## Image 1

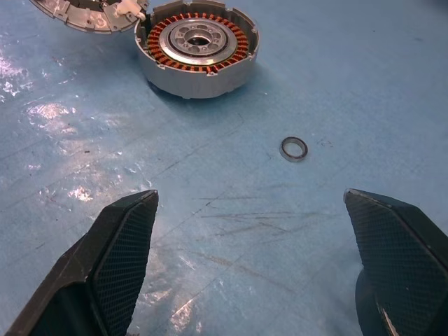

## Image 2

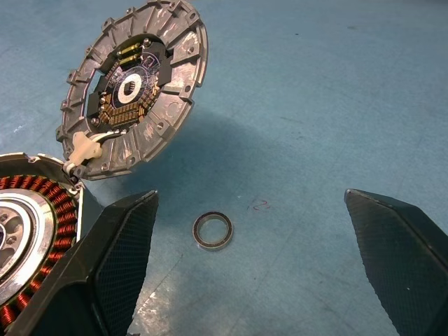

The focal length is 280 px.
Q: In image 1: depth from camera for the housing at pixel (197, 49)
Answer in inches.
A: 8.1 inches.
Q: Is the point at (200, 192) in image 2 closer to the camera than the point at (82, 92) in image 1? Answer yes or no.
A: Yes.
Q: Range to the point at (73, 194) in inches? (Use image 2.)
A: 5.4 inches.
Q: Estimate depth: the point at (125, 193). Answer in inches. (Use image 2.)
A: 6.6 inches.
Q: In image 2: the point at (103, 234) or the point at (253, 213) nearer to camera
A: The point at (103, 234).
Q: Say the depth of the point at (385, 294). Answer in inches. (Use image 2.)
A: 3.1 inches.
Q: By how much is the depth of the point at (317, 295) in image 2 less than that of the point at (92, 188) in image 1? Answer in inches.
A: 1.5 inches.
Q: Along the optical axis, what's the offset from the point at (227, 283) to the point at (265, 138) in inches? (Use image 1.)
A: 2.1 inches.
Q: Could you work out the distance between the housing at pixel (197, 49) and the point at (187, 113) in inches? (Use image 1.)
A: 1.9 inches.
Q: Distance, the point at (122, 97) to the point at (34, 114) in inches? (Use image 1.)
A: 2.3 inches.
